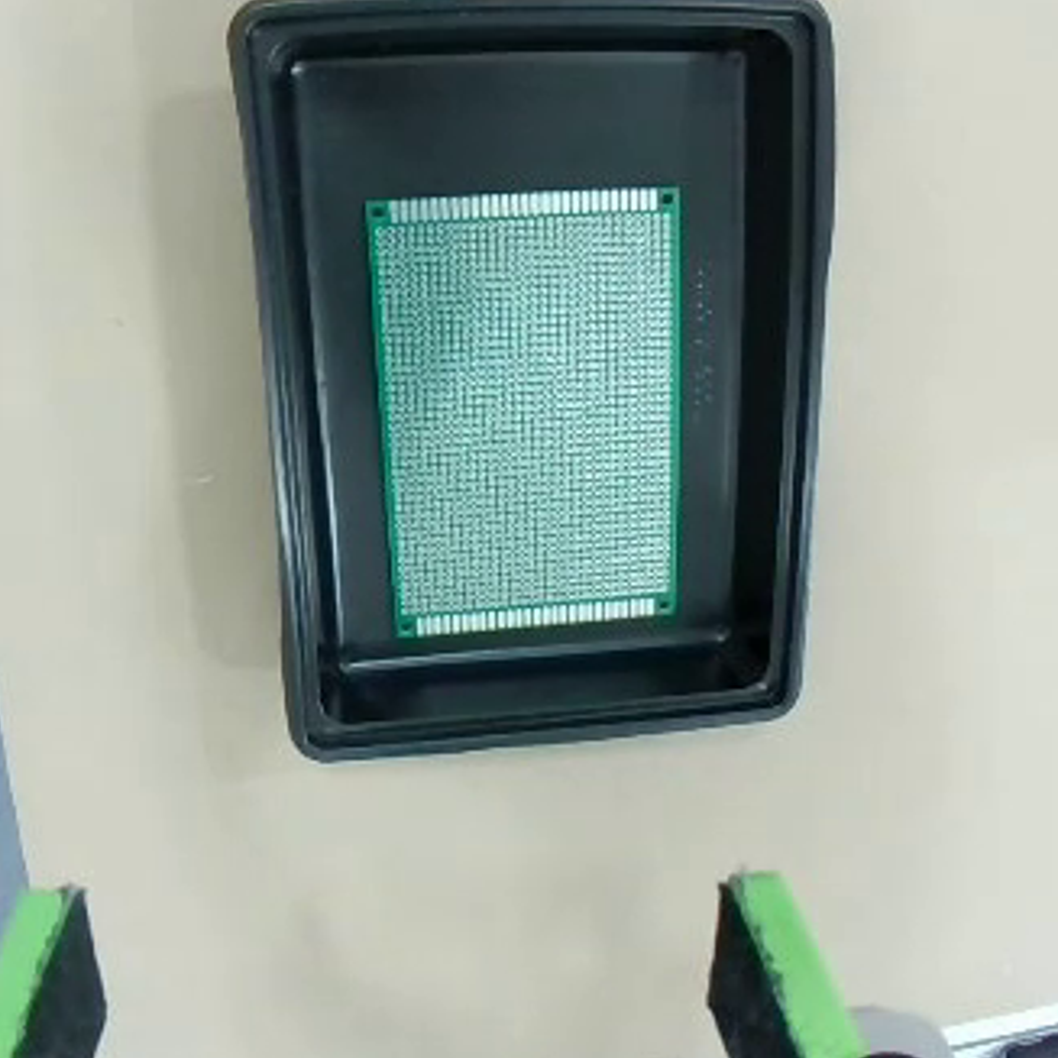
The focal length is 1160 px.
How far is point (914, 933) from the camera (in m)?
0.385
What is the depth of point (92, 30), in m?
0.260
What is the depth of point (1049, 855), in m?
0.377
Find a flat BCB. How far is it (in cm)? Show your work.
Position in the image: (529, 418)
Edges: (521, 192), (547, 625)
Size in pixels = √((547 − 521)² + (625 − 192)²) = 434 px
True size ≈ 11.8 cm
Distance from the camera = focal length × true size ÷ size in pixels = 1160 × 11.8 ÷ 434 = 31.5 cm
